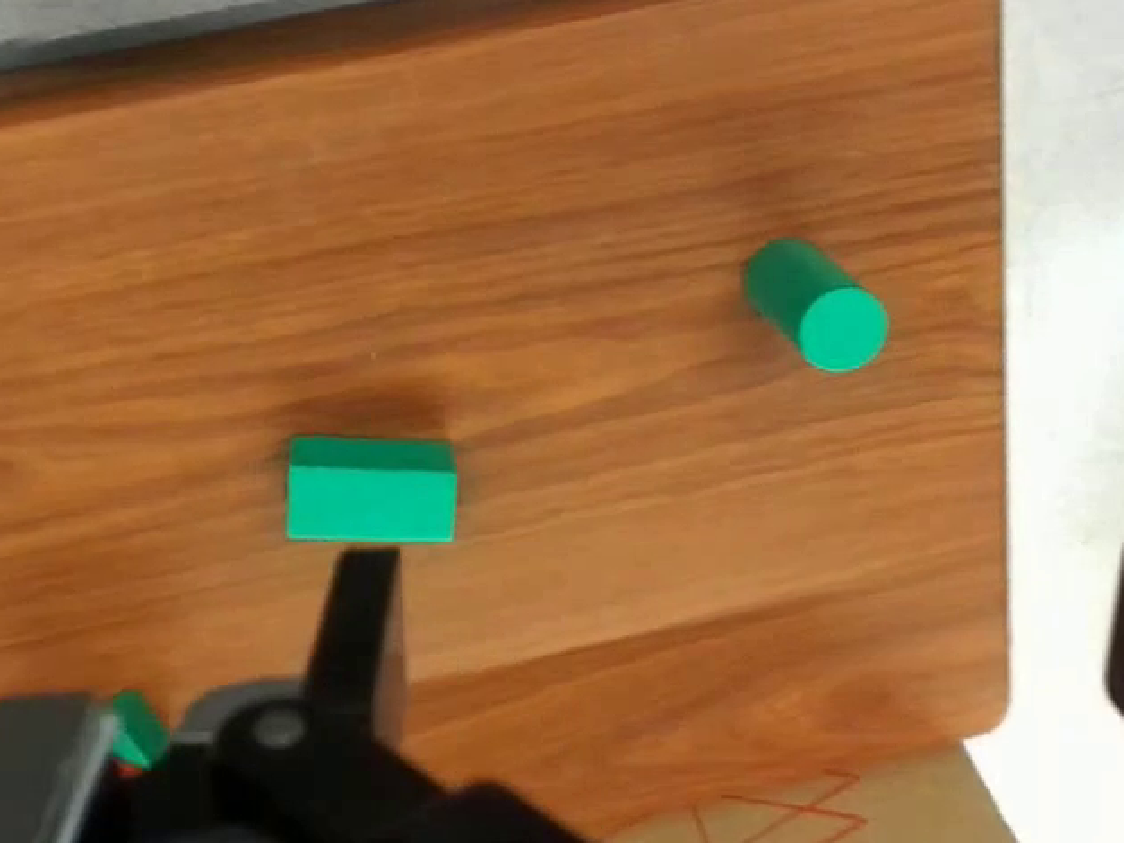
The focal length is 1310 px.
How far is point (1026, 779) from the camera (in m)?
1.698
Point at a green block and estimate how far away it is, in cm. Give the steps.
Position in the image: (371, 488)
Opposite edges: (287, 487), (455, 493)
Size in the image = sqrt((455 - 287)^2 + (493 - 487)^2) = 168 px
Physical size ≈ 6.0 cm
Distance = focal length * physical size / size in the image = 1310 * 6.0 / 168 = 46.8 cm
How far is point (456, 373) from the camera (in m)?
0.481
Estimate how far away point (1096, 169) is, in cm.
136.1
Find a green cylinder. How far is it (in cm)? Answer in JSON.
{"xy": [809, 300], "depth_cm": 43.7}
